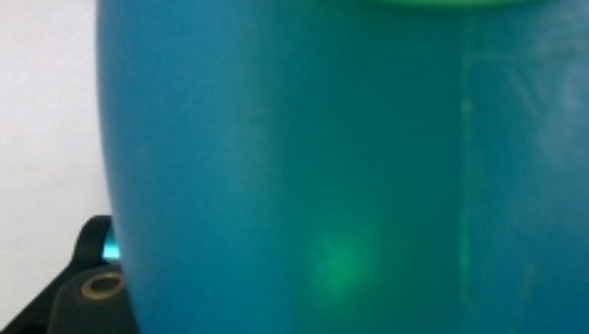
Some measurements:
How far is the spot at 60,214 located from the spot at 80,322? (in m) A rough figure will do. 0.17 m
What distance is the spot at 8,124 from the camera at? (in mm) 250 mm
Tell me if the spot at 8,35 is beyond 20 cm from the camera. yes
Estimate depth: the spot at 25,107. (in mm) 252 mm
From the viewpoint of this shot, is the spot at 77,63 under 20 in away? yes
